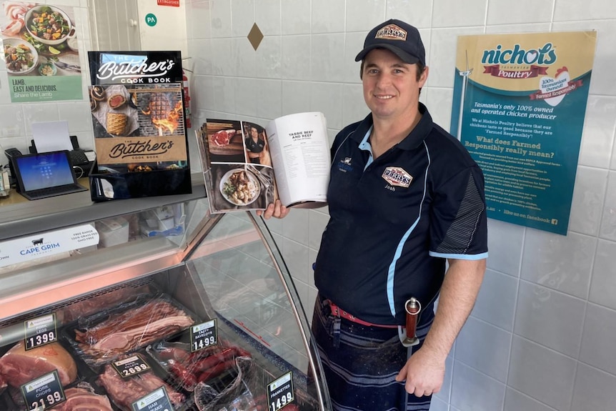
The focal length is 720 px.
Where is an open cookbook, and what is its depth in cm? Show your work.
Position in the image: (266, 162)
Edges: (203, 166), (330, 159)
Apparent size = sqrt((330 - 203)^2 + (166 - 159)^2) = 127 px
Physical size ≈ 30.9 cm
Distance = focal length * physical size / apparent size = 720 * 30.9 / 127 = 175.2 cm
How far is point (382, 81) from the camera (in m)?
1.80
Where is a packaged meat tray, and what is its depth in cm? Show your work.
Position in the image: (126, 329)
Edges: (70, 345), (187, 309)
Apparent size = sqrt((187 - 70)^2 + (345 - 309)^2) = 122 px
Physical size ≈ 29.1 cm
Distance = focal length * physical size / apparent size = 720 * 29.1 / 122 = 171.7 cm
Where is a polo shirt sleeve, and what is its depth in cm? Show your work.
Position in the image: (459, 217)
Edges: (455, 258), (466, 168)
Apparent size = sqrt((466 - 455)^2 + (258 - 168)^2) = 91 px
Physical size ≈ 21.6 cm
Distance = focal length * physical size / apparent size = 720 * 21.6 / 91 = 170.9 cm
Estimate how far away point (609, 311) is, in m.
1.89
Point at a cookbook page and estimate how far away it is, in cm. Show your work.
Position in the image: (301, 159)
Edges: (296, 114), (306, 207)
Apparent size = sqrt((306 - 296)^2 + (207 - 114)^2) = 94 px
Physical size ≈ 23.3 cm
Distance = focal length * physical size / apparent size = 720 * 23.3 / 94 = 178.5 cm
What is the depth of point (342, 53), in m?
2.50
